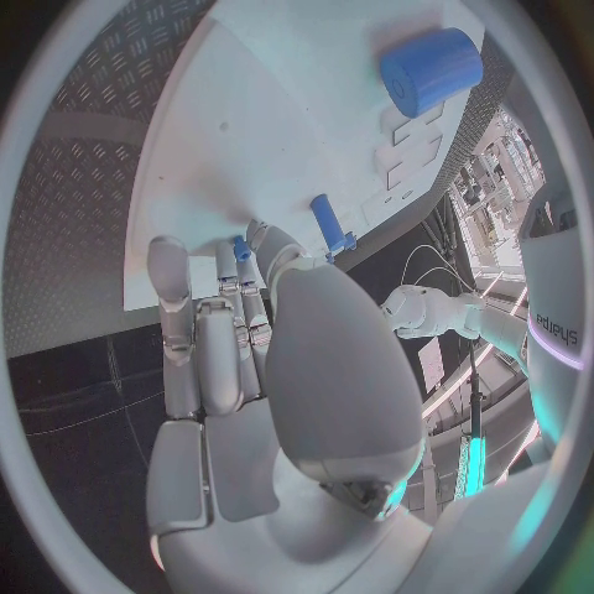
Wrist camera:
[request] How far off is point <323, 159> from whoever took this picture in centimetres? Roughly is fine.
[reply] 11 cm
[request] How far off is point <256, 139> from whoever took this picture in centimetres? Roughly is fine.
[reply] 8 cm
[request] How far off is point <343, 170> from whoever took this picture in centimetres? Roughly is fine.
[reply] 13 cm
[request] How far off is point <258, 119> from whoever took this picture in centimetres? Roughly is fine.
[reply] 7 cm
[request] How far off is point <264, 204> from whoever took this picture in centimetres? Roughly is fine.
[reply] 13 cm
